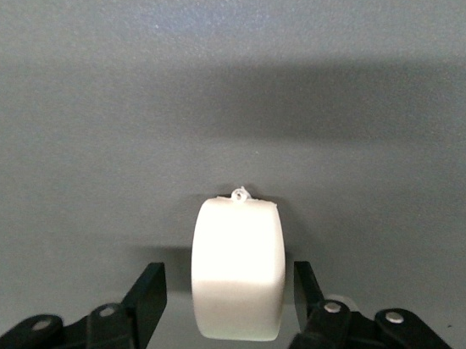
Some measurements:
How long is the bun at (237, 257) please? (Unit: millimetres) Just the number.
65
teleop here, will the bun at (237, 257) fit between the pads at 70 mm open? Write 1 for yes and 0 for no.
1
